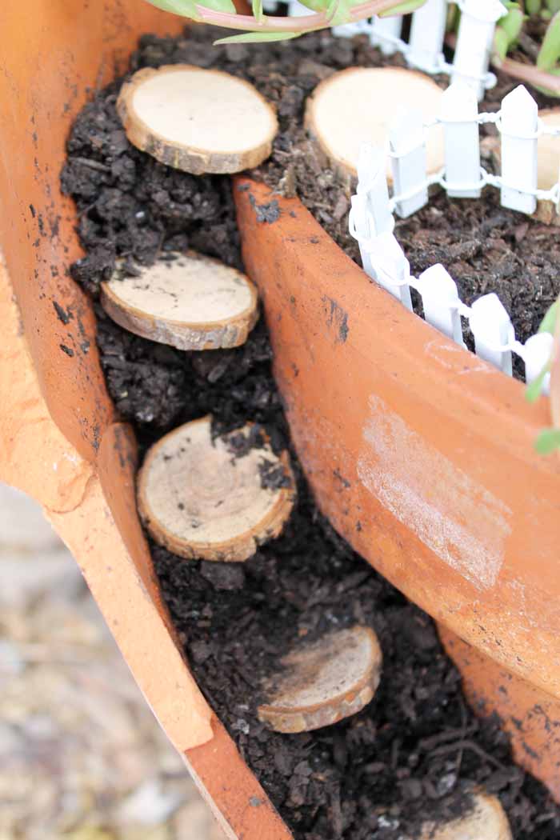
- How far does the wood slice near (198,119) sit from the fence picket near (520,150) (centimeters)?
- 8.2 cm
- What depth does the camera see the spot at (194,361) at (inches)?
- 14.7 in
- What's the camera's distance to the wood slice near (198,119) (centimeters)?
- 36.5 cm
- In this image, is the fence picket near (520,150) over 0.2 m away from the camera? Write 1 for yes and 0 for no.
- 1
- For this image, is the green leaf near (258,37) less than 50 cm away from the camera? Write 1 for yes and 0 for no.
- 1
